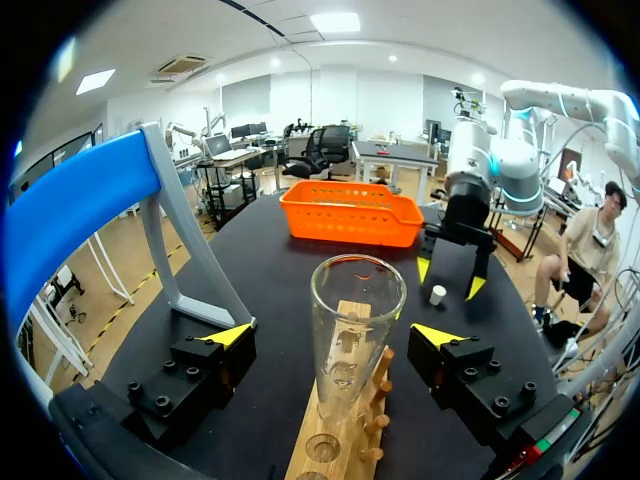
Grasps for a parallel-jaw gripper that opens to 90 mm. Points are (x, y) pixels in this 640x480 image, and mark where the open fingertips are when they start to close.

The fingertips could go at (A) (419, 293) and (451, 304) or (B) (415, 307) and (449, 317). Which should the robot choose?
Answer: A

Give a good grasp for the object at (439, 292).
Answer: [[424, 293], [446, 304]]

